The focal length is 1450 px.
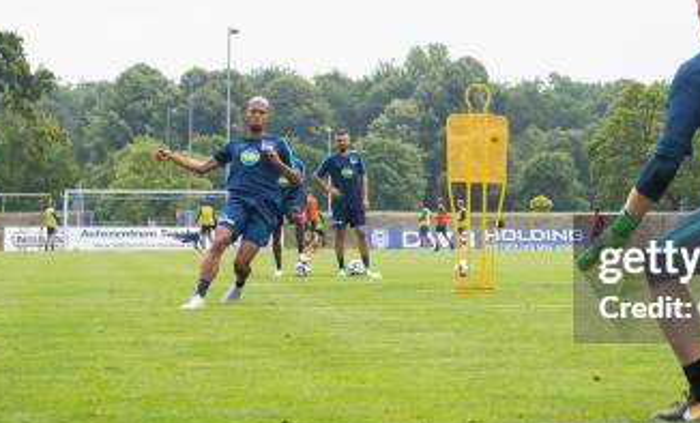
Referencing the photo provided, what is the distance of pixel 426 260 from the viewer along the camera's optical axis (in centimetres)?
3789

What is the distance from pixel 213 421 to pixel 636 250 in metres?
2.19

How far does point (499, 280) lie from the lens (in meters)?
24.1

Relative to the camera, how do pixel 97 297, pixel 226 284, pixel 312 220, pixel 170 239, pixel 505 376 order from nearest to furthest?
pixel 505 376, pixel 97 297, pixel 226 284, pixel 312 220, pixel 170 239

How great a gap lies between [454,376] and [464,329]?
400cm

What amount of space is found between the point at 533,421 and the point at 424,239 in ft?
188

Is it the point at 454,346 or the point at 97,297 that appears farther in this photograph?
the point at 97,297

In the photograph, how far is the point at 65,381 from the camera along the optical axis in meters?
8.86

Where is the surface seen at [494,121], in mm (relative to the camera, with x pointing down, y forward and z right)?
(-1240, 19920, 1994)

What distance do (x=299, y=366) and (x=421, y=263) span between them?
85.1 feet

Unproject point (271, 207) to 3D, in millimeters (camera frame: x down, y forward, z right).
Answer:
(-49, 16023, -853)

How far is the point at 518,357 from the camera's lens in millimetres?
10090

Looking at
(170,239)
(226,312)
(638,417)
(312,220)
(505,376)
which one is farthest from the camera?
(170,239)

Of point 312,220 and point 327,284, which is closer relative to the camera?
point 327,284

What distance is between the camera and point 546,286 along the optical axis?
21494mm

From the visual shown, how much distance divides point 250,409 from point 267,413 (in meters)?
0.19

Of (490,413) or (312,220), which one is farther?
(312,220)

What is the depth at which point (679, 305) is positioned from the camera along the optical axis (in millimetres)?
6540

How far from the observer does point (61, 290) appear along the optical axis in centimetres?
2085

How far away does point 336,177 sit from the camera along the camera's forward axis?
2406 centimetres

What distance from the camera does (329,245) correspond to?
58.4m

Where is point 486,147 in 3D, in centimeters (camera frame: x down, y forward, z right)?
(-84, 1901, 179)

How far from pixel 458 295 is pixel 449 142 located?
2261 mm
